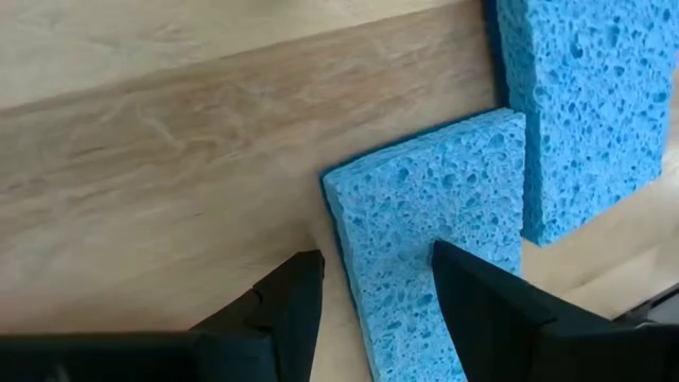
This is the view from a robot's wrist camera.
> Do I correct left or right to get aligned with the sponge near (430, 190)?
Right
> Should the arm shift up or down, in the image from its camera, to be aimed at the sponge near (430, 190)?
Up
